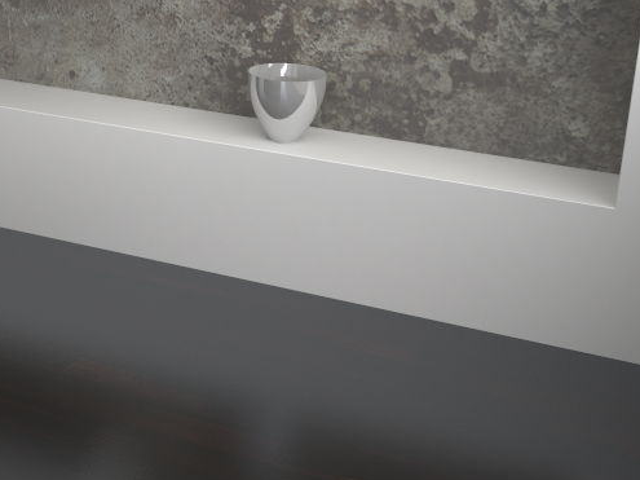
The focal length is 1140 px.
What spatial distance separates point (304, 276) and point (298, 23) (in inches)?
28.1

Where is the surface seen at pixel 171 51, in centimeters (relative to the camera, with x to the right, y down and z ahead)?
(-44, -57, 336)

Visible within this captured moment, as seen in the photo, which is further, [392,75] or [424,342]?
[392,75]

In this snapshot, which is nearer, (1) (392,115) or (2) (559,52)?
(2) (559,52)

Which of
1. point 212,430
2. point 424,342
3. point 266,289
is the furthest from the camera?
point 266,289

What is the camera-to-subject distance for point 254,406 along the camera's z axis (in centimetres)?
258

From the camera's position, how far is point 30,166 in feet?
10.9

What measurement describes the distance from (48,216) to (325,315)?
923mm

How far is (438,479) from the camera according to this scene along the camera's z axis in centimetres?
238

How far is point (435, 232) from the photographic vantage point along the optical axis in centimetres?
298

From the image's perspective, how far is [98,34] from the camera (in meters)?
3.42

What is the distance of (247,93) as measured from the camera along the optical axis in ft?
10.9

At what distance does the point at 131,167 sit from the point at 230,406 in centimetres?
93

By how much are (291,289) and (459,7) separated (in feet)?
2.92

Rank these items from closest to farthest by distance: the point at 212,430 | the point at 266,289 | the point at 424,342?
the point at 212,430, the point at 424,342, the point at 266,289

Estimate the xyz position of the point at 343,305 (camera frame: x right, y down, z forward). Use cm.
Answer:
(6, 17, 310)

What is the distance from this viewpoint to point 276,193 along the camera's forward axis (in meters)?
3.09

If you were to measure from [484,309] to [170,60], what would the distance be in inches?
46.5

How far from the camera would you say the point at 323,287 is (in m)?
3.14

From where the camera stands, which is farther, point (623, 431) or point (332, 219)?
point (332, 219)

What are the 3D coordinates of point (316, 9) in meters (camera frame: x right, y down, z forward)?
(-0.01, -0.65, 3.17)

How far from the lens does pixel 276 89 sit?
3014mm

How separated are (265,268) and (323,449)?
0.83 m
